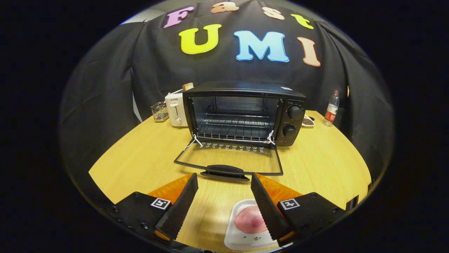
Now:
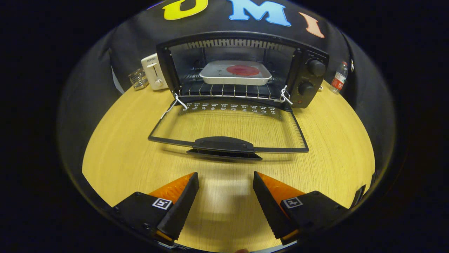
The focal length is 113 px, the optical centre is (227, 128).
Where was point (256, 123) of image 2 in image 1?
[250, 159]
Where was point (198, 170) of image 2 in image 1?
[208, 188]
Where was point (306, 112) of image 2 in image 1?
[293, 149]
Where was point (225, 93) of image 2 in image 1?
[229, 137]
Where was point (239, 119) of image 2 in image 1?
[238, 156]
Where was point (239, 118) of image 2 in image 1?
[238, 155]
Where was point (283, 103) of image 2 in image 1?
[270, 144]
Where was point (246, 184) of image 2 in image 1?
[240, 197]
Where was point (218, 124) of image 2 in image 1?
[224, 159]
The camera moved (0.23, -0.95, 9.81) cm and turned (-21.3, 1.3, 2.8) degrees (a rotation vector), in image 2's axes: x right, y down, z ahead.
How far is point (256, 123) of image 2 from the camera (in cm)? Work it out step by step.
In image 1: (250, 159)
Lens distortion: too large to triangulate
Depth ~ 21.6 cm
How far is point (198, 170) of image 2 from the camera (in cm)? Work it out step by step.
In image 1: (208, 188)
Lens distortion: too large to triangulate
Depth ~ 16.2 cm
